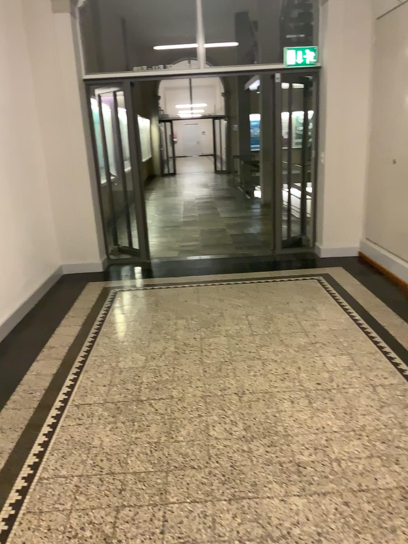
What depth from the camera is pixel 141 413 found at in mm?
2566

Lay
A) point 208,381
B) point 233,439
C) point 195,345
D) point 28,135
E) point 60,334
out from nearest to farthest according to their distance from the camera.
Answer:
point 233,439 → point 208,381 → point 195,345 → point 60,334 → point 28,135

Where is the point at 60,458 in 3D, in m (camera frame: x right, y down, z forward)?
(-0.70, 0.92, 2.24)

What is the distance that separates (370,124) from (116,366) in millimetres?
3760

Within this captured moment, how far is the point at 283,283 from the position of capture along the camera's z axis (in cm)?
462

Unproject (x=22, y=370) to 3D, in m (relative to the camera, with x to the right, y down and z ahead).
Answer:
(-1.24, 0.67, 3.11)

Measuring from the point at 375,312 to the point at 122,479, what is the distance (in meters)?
2.53

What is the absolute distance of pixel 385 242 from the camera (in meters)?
4.65

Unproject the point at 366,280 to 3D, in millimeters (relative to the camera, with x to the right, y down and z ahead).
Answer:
(1623, 89, 4544)

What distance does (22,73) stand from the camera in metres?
4.38

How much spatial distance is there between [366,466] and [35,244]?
144 inches

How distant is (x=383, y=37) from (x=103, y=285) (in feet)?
12.4

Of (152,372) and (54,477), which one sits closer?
(54,477)

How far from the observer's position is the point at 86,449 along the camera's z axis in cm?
229

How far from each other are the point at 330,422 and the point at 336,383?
400 millimetres

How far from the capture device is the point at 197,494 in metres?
1.96

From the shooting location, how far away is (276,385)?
109 inches

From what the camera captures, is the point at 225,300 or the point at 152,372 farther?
the point at 225,300

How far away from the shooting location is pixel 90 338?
3.55 m

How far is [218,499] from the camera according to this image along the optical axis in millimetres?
1939

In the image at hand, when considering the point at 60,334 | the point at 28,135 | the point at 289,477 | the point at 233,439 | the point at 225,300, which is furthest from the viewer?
the point at 28,135

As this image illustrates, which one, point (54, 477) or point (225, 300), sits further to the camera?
point (225, 300)

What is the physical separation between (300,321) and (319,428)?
1395 millimetres
